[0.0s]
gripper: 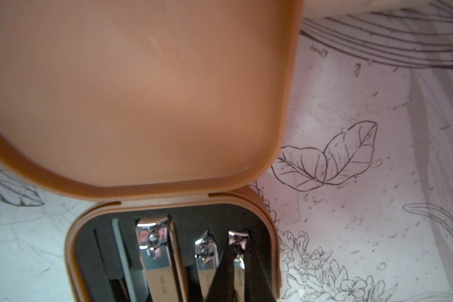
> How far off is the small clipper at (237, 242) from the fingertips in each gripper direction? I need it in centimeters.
left by 0.1, up by 0.9, back by 0.0
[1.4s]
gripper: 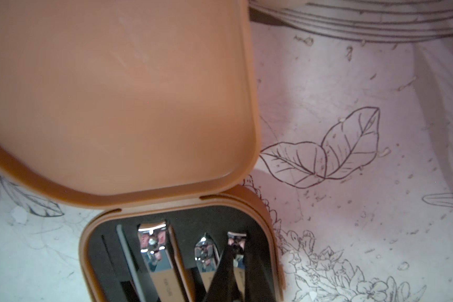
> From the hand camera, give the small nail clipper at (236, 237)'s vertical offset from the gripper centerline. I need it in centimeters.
up by 1.2
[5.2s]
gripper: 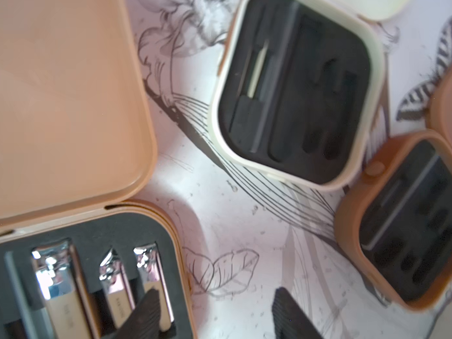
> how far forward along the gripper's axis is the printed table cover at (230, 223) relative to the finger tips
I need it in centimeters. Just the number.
5.8
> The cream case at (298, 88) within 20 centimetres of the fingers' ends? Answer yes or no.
yes
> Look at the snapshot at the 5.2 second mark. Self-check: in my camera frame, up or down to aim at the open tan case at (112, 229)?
up
